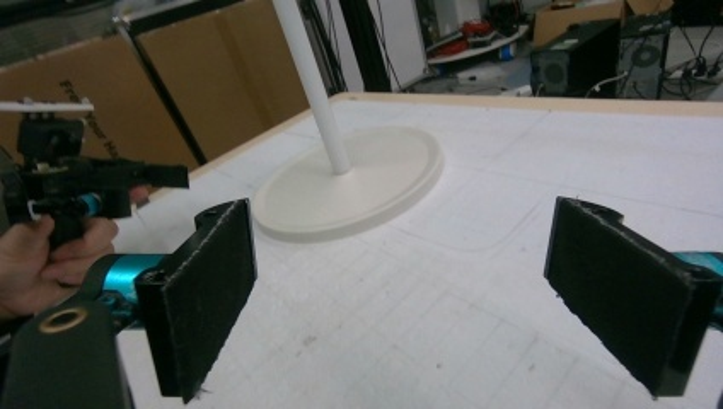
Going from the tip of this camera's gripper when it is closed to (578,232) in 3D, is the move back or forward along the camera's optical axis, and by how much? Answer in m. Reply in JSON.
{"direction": "back", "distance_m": 0.026}

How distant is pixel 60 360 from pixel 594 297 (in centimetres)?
9.7

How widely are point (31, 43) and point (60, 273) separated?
187.9 centimetres

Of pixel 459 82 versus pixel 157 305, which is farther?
pixel 459 82

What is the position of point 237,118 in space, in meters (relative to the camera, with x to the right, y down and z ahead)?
(-0.654, -0.454, 1.960)

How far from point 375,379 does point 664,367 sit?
0.507ft

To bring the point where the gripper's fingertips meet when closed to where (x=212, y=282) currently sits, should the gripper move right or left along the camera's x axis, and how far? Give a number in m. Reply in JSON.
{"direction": "left", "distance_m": 0.040}

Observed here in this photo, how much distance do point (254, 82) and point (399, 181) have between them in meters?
1.835

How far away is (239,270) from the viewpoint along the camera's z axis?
91 mm

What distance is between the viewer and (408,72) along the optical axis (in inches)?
100.92

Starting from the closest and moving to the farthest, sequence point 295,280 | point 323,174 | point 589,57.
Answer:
point 295,280, point 323,174, point 589,57

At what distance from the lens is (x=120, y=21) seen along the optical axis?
1747mm

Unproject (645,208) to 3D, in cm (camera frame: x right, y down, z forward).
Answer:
(18.4, 0.3, 23.8)

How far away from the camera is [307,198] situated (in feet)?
1.225

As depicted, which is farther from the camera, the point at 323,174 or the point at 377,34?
the point at 377,34

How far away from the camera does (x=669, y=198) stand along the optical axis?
0.783ft

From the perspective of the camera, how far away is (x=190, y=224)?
0.434 meters

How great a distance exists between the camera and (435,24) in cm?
297.3

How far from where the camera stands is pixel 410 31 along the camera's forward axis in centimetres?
247.5

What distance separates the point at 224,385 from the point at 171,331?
190 mm

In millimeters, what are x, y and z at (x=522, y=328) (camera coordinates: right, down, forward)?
(85, 66, 195)

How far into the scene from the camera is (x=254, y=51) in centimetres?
192.2

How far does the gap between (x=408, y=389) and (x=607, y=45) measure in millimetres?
1816

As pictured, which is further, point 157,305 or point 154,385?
point 154,385

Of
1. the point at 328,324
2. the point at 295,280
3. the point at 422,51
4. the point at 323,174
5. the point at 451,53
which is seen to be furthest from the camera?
the point at 451,53

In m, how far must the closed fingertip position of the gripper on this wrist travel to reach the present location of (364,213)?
0.203

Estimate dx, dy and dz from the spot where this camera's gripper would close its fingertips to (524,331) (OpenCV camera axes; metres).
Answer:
(0.077, 0.060, 0.081)
